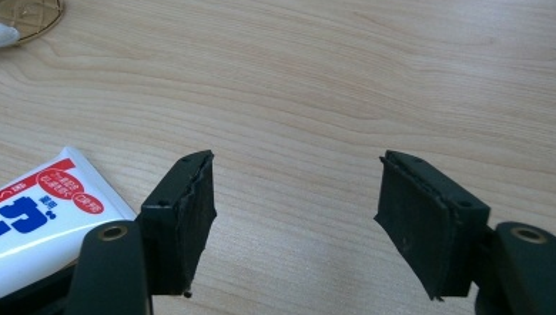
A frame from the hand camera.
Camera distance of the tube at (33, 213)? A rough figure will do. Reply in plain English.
I'd estimate 131 millimeters.

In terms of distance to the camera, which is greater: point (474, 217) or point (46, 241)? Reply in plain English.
Point (46, 241).

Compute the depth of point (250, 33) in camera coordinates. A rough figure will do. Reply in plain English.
Estimated at 222 millimeters.

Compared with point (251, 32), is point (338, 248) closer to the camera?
yes

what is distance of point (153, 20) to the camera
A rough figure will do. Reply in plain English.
Looks like 231 millimeters.

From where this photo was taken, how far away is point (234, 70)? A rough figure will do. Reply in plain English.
It's about 203 millimeters away.

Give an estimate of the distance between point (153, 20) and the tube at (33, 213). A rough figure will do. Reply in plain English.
I'd say 163 millimeters.

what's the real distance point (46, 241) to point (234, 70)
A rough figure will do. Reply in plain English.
Close to 138 millimeters.

